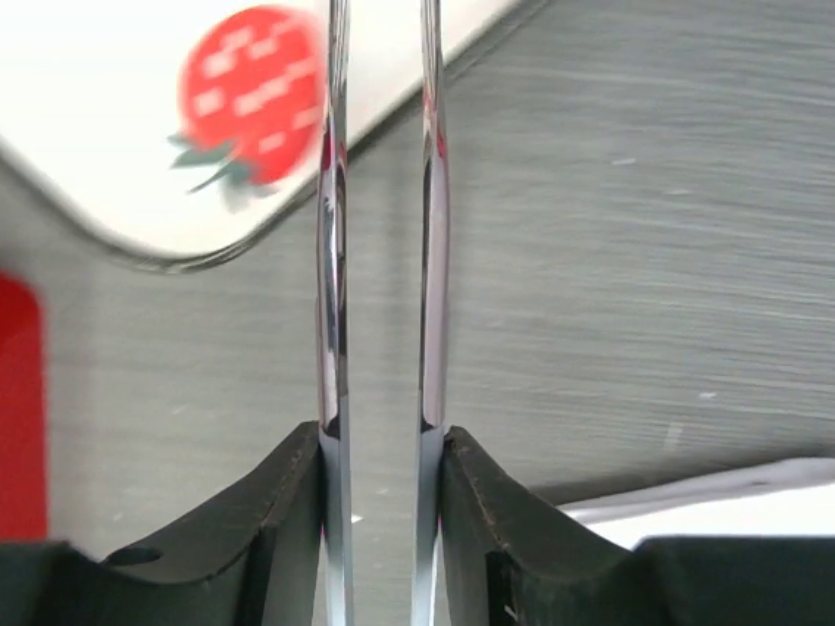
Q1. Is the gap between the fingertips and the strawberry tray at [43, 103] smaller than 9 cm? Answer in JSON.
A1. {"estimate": false}

